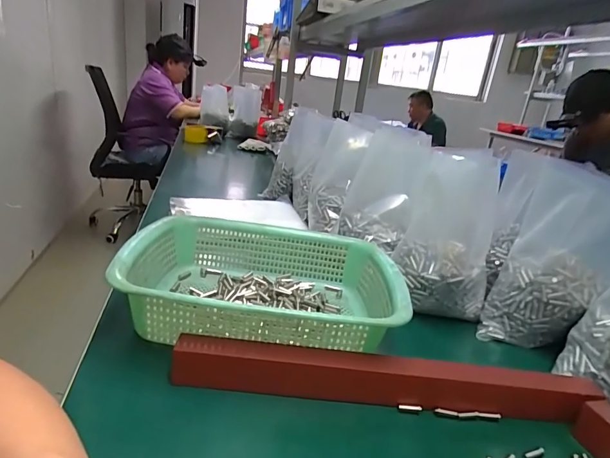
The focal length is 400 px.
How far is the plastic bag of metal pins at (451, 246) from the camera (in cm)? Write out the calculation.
Edges: (453, 148), (432, 315)
True size ≈ 23.1 cm
Size in the image = √((453 − 432)² + (315 − 148)²) = 168 px
Depth = focal length × true size ÷ size in the image = 400 × 23.1 ÷ 168 = 55.0 cm
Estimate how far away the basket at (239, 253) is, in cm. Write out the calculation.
Edges: (104, 276), (407, 286)
True size ≈ 35.4 cm
Size in the image = √((407 − 104)² + (286 − 276)²) = 303 px
Depth = focal length × true size ÷ size in the image = 400 × 35.4 ÷ 303 = 46.7 cm
